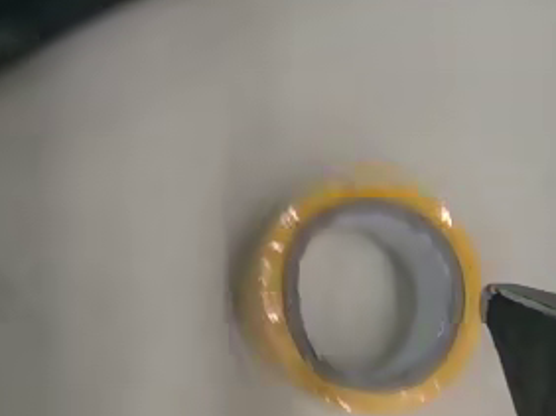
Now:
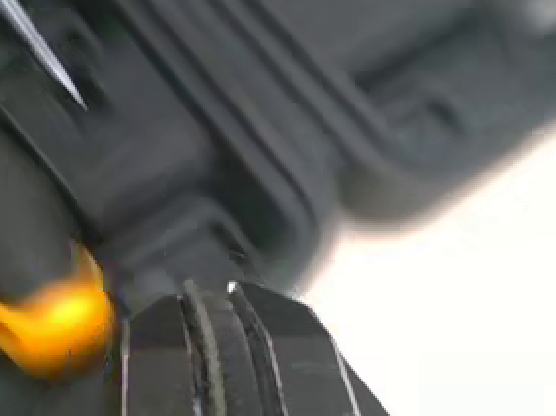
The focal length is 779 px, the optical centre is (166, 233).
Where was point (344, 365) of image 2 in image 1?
on the gripper
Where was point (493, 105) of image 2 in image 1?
out of view
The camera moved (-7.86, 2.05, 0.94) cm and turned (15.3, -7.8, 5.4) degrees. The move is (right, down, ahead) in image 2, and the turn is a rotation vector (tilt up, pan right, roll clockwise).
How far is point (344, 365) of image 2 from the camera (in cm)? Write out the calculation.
Same point in image 1: it moves with the camera, so can't triangulate
Depth by eye: about 7.2 cm
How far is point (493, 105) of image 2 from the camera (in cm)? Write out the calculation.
Same point in image 1: out of view, so can't triangulate
Depth by eye: about 16.1 cm
